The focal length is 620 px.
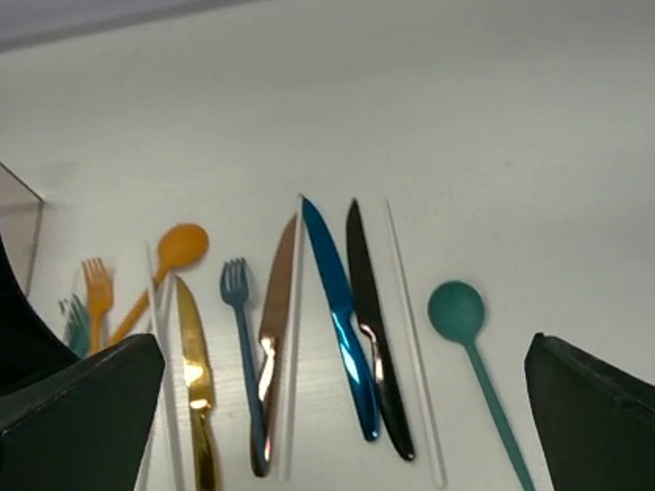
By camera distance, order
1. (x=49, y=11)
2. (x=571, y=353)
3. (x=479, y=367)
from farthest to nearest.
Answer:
1. (x=49, y=11)
2. (x=479, y=367)
3. (x=571, y=353)

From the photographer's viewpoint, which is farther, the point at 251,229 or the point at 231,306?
the point at 251,229

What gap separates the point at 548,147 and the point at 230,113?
0.961 feet

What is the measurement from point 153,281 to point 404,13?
1.152ft

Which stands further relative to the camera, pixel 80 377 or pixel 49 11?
pixel 49 11

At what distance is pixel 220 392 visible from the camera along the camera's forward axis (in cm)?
47.5

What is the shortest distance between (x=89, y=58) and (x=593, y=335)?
56.7cm

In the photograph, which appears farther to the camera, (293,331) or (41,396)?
(293,331)

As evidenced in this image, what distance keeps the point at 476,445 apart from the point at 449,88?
31.2cm

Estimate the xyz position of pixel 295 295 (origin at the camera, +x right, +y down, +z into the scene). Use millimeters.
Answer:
(-26, 40, 496)

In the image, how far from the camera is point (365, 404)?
446mm

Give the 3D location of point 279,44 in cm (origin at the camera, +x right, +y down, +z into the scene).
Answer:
(-4.7, -20.1, 62.0)

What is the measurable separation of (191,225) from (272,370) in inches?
6.06

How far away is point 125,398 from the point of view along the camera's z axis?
0.419ft

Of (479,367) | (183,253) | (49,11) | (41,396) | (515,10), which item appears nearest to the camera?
(41,396)

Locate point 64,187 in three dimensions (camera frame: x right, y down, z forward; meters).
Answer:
(-0.252, -0.055, 0.594)

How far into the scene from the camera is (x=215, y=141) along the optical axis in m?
0.582

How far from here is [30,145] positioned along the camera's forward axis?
626 mm

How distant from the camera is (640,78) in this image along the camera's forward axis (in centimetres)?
52.3

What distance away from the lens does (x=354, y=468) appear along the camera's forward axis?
431mm

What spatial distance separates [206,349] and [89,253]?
0.153 meters

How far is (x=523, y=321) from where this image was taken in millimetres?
452

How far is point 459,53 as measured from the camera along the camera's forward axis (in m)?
0.572
